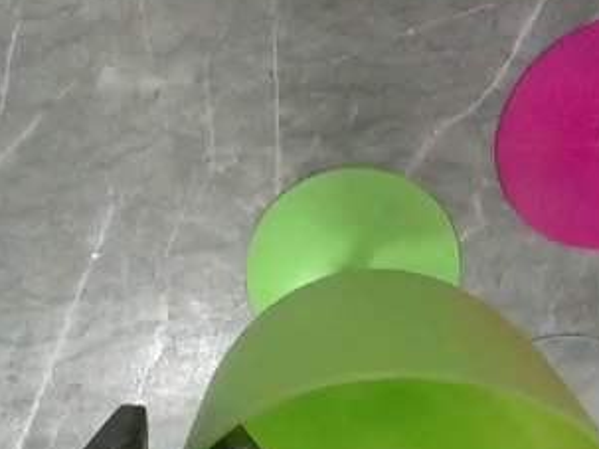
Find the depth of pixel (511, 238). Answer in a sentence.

The camera is 28.2 cm from pixel (511, 238).

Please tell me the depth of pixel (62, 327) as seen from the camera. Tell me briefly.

About 28.8 cm from the camera.

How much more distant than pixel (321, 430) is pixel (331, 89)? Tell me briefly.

About 7.4 cm.

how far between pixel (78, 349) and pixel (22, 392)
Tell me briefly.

About 3.2 cm apart.

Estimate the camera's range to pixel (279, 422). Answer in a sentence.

Its depth is about 19.1 cm.

